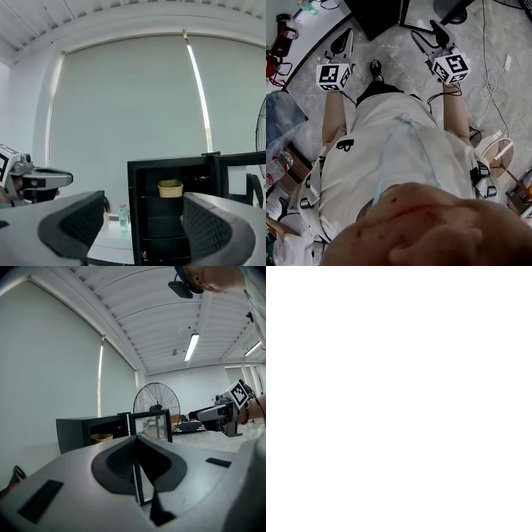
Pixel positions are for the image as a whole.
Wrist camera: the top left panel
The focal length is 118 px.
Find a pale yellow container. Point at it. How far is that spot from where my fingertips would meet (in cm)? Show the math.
Where the fingertips would meet: at (134, 194), depth ≈ 10.7 cm
Pale yellow container: at (170, 189), depth ≈ 49.6 cm
Ahead = object depth - fingertip depth = 49.6 - 10.7 = 38.9 cm
Right of the fingertips ≈ 13.2 cm
Down from the fingertips ≈ 17.3 cm
Straight-line distance = √(ahead² + right² + down²) = √(38.9² + 13.2² + 17.3²) = 44.6 cm
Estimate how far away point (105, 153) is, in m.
1.136
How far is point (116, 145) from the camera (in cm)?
113.4
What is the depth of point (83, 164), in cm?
114.3
